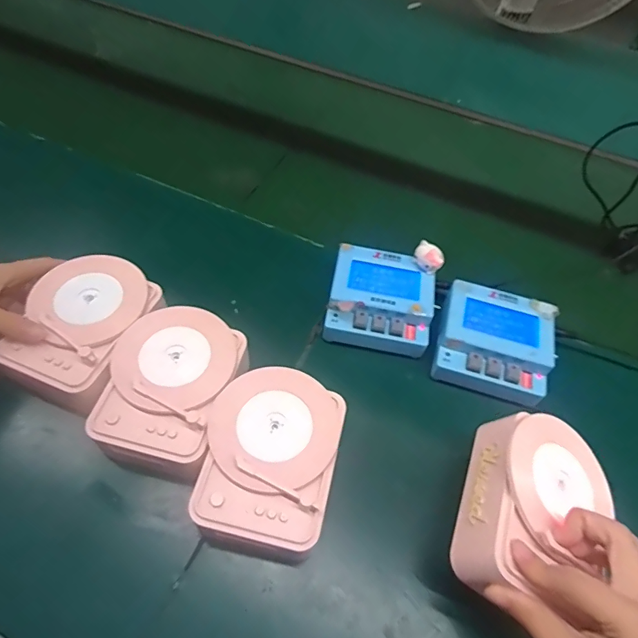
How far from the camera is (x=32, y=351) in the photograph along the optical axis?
0.39 m

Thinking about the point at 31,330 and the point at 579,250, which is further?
the point at 579,250

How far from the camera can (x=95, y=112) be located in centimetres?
97.6

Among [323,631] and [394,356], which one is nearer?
[323,631]

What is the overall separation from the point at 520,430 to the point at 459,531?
84 millimetres

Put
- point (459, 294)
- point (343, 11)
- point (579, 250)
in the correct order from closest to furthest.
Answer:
point (459, 294), point (579, 250), point (343, 11)

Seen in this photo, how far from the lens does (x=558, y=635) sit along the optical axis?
26.2 cm

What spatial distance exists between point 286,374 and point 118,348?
0.481ft

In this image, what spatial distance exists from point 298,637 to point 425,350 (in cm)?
26.3

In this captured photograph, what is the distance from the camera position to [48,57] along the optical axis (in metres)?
0.90

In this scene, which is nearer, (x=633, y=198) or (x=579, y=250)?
(x=579, y=250)

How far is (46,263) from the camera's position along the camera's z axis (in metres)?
0.43

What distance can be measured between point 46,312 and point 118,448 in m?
0.14

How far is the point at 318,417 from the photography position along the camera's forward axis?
0.37 meters

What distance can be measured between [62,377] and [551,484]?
386mm

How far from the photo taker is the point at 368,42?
4.264 feet

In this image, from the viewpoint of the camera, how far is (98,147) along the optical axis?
104.5 cm

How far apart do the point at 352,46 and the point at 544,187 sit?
75.3cm

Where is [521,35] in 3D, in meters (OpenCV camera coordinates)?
(0.451, -0.632, 1.030)

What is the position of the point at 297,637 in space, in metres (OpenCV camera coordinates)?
(-0.015, 0.223, 0.325)

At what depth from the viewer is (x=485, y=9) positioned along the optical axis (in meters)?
1.02

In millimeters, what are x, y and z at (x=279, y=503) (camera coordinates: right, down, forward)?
(-29, 133, 333)

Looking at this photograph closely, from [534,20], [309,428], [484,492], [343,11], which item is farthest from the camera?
[343,11]
